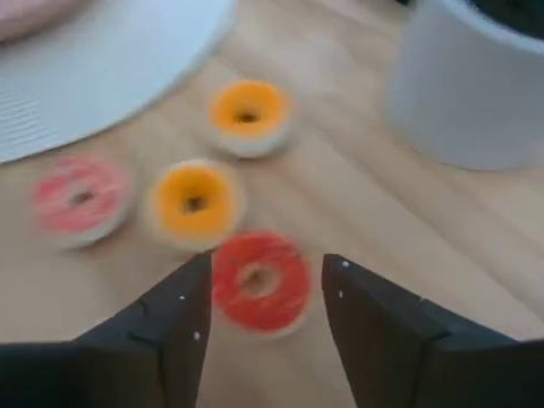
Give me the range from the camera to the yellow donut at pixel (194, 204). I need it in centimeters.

17.6 centimetres

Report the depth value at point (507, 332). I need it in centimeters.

16.7 centimetres

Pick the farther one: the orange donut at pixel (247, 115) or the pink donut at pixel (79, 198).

the orange donut

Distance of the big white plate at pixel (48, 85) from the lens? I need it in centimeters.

22.9 centimetres

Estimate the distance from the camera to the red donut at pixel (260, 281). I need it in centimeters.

15.8 centimetres

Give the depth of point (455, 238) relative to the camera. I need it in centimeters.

18.8 centimetres

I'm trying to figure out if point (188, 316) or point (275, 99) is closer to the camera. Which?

point (188, 316)

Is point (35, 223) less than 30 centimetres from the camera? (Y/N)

Y

